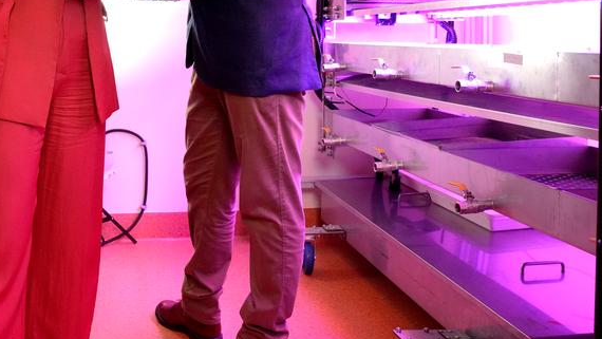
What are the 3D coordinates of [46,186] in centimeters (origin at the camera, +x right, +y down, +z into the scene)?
(-68, 5, 160)

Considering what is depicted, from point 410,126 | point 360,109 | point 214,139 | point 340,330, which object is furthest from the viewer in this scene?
point 360,109

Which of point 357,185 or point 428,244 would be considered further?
point 357,185

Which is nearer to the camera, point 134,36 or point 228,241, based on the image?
point 228,241

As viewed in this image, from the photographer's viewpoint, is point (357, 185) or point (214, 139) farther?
point (357, 185)

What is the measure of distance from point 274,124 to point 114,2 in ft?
6.29

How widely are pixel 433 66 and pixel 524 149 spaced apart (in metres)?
0.43

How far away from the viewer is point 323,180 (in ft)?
12.2

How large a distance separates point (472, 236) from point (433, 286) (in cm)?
53

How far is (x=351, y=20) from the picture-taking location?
3.60 m

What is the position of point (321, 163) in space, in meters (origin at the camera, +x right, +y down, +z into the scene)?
(0.10, -0.05, 3.88)

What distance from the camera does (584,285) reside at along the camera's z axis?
2.38 meters

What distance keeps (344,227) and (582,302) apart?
3.98 feet

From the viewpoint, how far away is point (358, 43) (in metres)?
3.30

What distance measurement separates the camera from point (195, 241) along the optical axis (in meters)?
2.19

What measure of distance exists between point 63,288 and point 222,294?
1205 millimetres

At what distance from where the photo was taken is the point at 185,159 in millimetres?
2215

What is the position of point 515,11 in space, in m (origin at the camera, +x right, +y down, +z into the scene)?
(0.92, -0.71, 2.95)

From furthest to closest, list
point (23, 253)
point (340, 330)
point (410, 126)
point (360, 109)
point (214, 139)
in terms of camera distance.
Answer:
1. point (360, 109)
2. point (410, 126)
3. point (340, 330)
4. point (214, 139)
5. point (23, 253)

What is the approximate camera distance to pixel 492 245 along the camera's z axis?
270 cm

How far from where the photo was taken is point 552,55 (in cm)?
193

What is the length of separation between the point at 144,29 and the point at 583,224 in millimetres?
2436

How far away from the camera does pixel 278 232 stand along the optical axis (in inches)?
75.1
